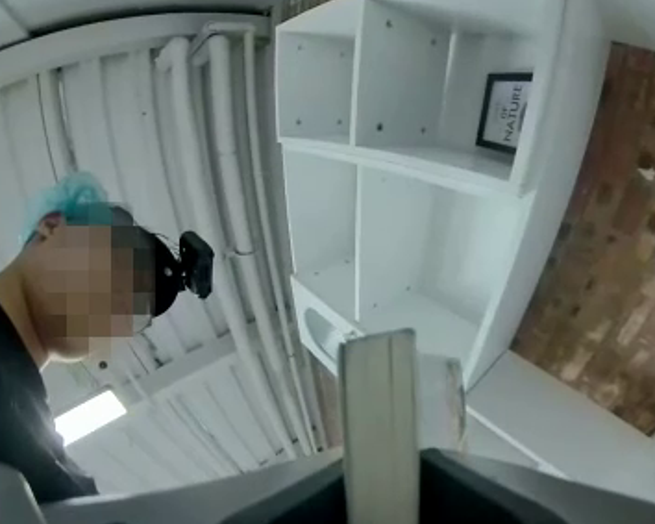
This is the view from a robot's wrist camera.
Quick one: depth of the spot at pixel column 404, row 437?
6.5 centimeters
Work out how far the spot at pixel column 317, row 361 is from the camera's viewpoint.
200.4 centimeters
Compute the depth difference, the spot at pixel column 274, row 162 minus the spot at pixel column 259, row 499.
144.7 centimeters
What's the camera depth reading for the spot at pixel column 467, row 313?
69.7 centimeters
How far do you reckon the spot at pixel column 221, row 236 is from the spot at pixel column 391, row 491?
146.6 centimeters
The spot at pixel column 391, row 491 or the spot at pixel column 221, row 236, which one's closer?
The spot at pixel column 391, row 491
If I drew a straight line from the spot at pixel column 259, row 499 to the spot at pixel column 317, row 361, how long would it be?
205.8 centimeters
